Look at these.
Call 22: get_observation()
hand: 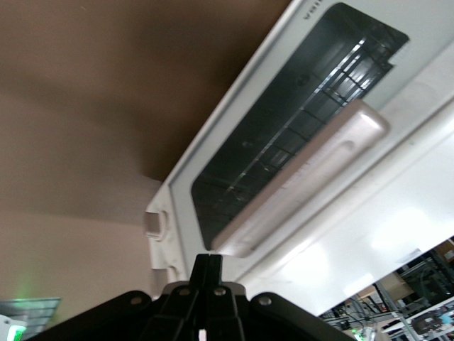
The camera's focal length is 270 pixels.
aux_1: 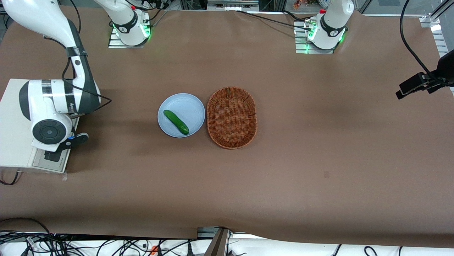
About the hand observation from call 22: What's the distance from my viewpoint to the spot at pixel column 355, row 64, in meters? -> 0.180
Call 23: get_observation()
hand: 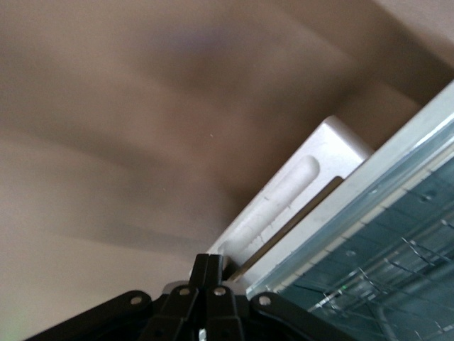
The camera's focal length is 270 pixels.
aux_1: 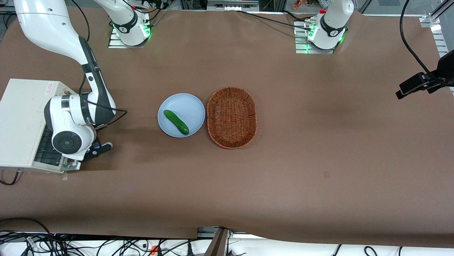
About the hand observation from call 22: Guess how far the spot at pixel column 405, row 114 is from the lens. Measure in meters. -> 0.144
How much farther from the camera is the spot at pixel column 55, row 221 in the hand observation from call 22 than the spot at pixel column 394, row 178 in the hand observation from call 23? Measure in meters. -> 0.252
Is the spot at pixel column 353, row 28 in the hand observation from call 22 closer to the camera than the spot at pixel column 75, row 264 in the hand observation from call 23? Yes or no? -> yes
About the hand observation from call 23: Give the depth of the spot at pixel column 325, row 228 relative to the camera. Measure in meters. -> 0.147
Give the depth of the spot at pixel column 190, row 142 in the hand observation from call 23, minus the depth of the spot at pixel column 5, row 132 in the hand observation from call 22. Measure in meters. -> -0.048
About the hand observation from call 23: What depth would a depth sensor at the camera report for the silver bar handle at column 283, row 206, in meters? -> 0.171
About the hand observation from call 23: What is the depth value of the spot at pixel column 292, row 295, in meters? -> 0.214
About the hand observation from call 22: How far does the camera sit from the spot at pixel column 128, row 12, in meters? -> 0.235
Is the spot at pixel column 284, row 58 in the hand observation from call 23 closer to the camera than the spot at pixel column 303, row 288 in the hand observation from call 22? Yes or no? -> yes
